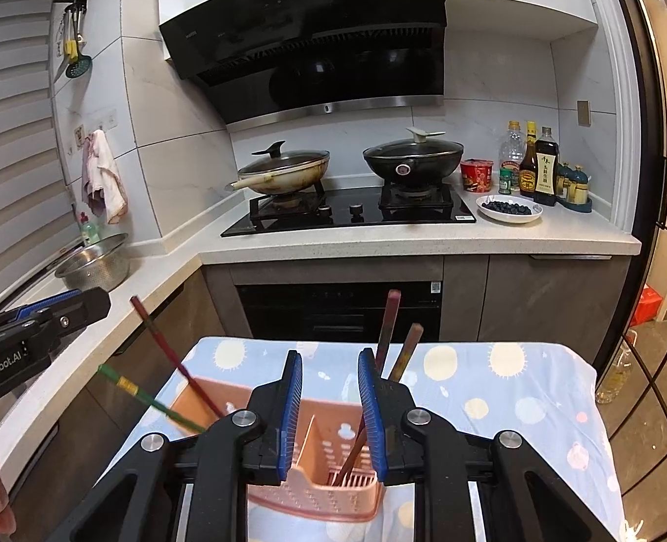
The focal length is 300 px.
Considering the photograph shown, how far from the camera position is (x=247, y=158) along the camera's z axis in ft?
4.212

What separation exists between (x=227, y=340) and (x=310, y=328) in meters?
0.424

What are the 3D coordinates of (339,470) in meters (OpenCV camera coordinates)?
(0.007, 0.220, 0.286)

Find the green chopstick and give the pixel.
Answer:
[151,400]

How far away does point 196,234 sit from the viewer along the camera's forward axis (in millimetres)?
1000

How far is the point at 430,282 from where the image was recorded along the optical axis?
76.0 cm

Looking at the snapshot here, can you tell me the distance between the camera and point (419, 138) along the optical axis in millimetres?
830

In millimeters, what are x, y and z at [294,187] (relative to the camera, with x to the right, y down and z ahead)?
(-126, -270, 953)

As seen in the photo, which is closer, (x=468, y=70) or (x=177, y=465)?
(x=177, y=465)

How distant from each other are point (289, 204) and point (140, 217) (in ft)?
1.669

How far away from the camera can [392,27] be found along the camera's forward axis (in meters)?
0.685

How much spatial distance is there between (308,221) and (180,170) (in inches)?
19.74

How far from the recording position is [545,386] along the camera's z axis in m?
0.343

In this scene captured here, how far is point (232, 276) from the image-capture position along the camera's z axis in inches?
34.24

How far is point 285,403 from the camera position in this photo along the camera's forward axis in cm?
8.8

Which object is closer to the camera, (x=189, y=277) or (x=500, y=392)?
(x=500, y=392)

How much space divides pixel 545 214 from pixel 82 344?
1.274 m

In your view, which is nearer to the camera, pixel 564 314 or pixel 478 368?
pixel 478 368
